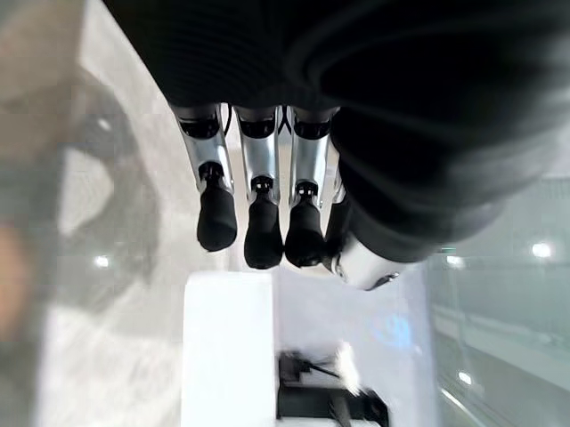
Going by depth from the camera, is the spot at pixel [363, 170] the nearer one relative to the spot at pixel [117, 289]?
yes

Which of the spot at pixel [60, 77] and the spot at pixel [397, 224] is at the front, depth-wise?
spot at pixel [397, 224]

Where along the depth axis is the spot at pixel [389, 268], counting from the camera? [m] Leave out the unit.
0.104

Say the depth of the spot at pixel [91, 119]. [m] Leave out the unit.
0.121

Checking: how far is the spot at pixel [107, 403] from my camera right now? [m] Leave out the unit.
0.123

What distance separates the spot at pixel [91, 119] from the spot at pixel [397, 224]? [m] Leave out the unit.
0.133

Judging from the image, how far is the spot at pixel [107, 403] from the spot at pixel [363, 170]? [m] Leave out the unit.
0.145

